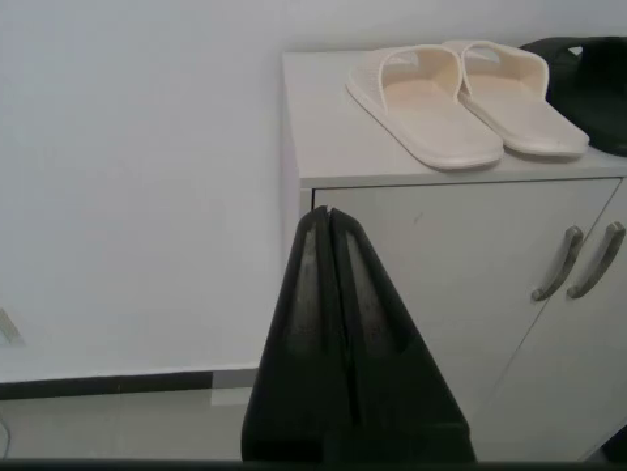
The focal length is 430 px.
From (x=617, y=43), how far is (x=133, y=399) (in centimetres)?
92.3

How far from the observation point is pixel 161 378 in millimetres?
838

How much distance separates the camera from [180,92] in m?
0.49

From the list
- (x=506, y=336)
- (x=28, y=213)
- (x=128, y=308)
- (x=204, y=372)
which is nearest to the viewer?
(x=506, y=336)

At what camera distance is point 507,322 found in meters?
0.41

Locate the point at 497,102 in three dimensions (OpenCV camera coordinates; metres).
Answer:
(0.141, -0.102, 0.340)

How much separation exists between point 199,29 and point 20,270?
0.46 metres

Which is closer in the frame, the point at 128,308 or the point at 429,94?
the point at 429,94

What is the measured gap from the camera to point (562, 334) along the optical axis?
441 mm

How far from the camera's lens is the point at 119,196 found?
568 mm

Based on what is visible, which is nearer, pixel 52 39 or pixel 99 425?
pixel 52 39

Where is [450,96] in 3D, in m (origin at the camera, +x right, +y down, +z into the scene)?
(0.108, -0.110, 0.348)

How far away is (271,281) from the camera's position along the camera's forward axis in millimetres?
697

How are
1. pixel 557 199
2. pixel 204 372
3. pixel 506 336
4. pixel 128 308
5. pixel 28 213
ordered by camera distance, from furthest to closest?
pixel 204 372, pixel 128 308, pixel 28 213, pixel 506 336, pixel 557 199

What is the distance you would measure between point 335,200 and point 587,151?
178 millimetres

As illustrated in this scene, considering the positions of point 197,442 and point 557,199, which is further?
point 197,442

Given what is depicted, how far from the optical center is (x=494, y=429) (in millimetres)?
580

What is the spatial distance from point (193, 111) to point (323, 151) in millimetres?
268

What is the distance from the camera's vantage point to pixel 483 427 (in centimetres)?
57.2

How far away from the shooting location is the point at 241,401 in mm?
859

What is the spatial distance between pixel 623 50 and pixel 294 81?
0.28m

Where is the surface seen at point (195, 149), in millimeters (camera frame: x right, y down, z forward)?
(-151, -108, 537)

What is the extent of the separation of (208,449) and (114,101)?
63.5cm
